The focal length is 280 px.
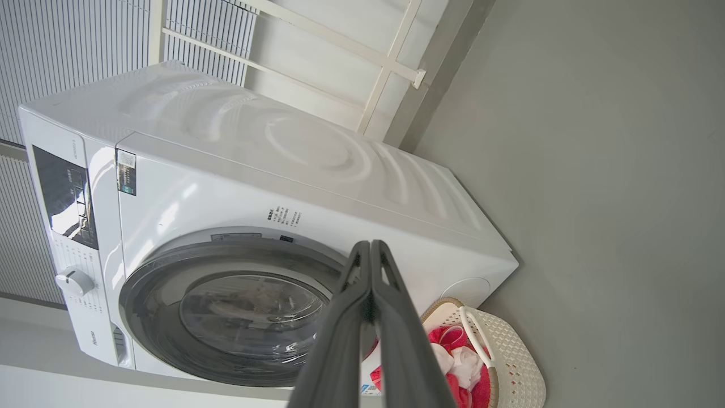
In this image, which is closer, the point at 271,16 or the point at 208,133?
the point at 208,133

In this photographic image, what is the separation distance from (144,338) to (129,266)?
6.33 inches

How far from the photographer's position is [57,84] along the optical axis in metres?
1.127

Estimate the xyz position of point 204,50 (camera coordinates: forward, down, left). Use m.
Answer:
(1.197, -0.772, 0.689)

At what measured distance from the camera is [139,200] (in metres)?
0.410

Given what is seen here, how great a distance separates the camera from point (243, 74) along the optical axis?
4.134 feet

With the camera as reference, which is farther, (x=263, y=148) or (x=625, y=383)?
(x=263, y=148)

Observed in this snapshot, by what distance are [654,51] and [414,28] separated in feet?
3.400

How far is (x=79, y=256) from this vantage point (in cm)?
45.6

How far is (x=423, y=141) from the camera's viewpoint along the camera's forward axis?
4.024ft

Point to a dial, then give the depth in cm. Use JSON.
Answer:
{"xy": [73, 281], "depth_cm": 47.0}

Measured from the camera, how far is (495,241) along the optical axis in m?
0.595

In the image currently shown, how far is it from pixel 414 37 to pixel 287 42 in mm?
572

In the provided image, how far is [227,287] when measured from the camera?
0.556 metres

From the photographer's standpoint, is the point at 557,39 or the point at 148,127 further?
the point at 557,39

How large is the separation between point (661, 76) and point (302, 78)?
1.247 meters

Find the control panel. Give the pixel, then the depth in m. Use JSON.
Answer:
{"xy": [65, 199], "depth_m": 0.401}

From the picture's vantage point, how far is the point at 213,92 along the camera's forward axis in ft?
2.121

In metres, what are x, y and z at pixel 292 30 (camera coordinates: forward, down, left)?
(1.186, -0.845, 0.298)
